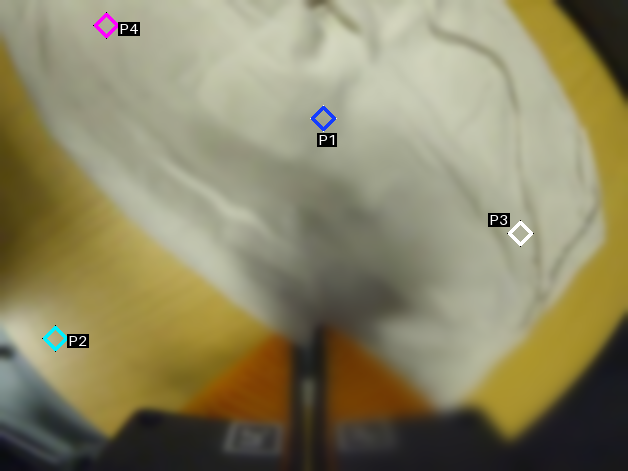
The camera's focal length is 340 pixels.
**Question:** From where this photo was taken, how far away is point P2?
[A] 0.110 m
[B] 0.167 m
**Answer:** [B]

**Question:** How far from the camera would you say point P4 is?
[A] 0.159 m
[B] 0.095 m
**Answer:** [A]

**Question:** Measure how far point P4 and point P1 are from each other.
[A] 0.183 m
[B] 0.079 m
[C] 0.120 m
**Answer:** [A]

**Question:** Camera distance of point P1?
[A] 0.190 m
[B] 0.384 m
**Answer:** [A]

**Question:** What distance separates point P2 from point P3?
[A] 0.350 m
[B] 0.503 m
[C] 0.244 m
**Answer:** [A]

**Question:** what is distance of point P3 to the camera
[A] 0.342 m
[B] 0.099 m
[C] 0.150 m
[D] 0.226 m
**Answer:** [D]

